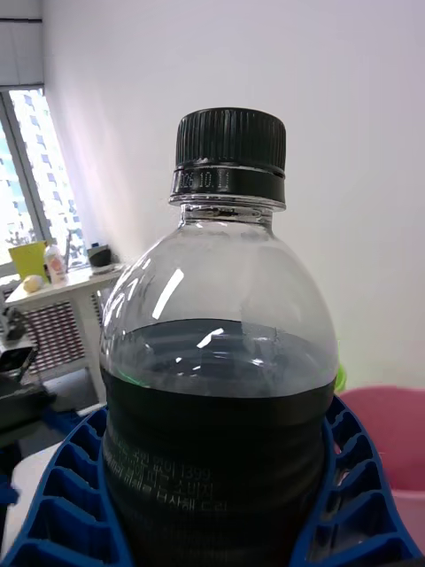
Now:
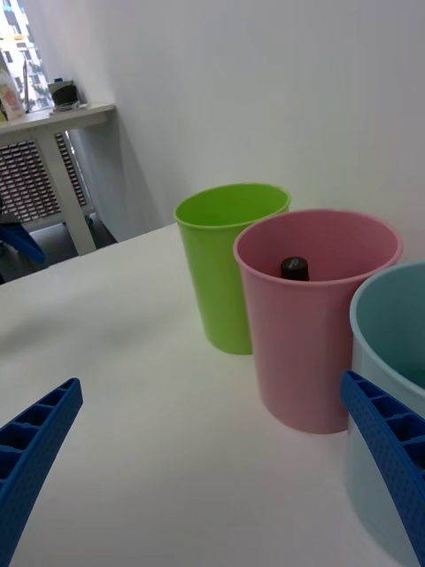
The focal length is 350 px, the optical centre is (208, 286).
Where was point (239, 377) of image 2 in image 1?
out of view
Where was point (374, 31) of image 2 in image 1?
[396, 226]
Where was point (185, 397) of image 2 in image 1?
out of view
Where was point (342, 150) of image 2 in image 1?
[381, 317]
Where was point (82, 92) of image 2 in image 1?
[116, 255]
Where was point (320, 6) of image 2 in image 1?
[341, 206]
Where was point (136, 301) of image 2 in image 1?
hidden
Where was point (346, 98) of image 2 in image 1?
[378, 275]
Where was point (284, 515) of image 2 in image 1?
out of view
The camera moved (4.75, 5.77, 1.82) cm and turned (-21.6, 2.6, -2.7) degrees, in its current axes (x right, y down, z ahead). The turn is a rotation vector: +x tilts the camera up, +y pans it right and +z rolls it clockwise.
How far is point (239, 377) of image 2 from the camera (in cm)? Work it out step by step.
Same point in image 1: out of view, so can't triangulate
Estimated depth ≈ 52.9 cm
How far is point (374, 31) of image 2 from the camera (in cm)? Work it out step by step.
Same point in image 1: (396, 226)
Lens distortion: too large to triangulate
Estimated depth ≈ 39.6 cm
